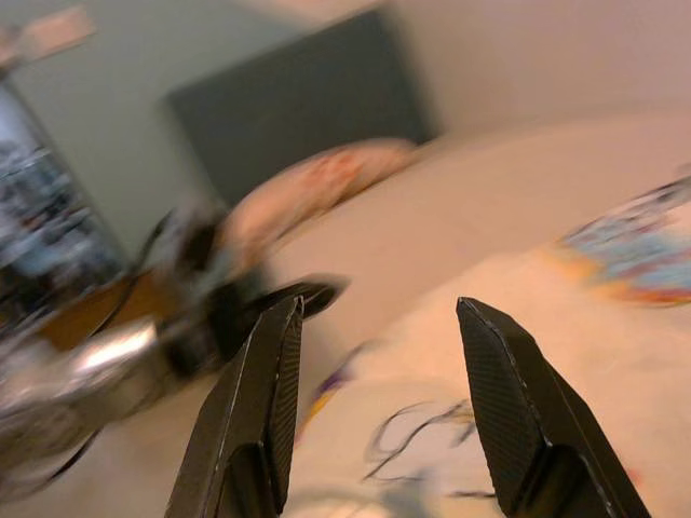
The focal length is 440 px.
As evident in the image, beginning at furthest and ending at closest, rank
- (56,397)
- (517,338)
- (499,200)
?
(499,200), (56,397), (517,338)

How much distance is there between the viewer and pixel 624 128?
871 millimetres

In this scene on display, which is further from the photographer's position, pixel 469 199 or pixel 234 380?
pixel 469 199

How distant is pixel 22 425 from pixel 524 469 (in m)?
0.33

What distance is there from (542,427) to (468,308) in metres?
0.04

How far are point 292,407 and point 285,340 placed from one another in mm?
14

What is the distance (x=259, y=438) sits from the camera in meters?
0.07

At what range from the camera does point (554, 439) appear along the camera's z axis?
6.8 cm

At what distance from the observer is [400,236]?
34.22 inches

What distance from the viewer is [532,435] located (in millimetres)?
72

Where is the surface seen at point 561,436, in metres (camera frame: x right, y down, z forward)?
(0.034, 0.028, 0.069)

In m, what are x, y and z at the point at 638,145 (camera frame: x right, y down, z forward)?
(0.557, -0.208, 0.832)

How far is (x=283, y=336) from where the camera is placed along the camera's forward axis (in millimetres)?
86

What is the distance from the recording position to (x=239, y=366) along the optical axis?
0.08 m

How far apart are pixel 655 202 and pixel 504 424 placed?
1.612 feet

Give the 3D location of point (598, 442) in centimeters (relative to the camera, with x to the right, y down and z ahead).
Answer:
(4.0, 3.0, 6.9)

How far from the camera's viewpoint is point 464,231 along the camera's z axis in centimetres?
83.8

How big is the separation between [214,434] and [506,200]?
0.87 metres

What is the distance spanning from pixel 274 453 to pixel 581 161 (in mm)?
941

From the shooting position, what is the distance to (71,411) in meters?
0.29

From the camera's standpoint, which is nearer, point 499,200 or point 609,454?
point 609,454

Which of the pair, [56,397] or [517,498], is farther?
[56,397]

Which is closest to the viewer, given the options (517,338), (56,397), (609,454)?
(609,454)
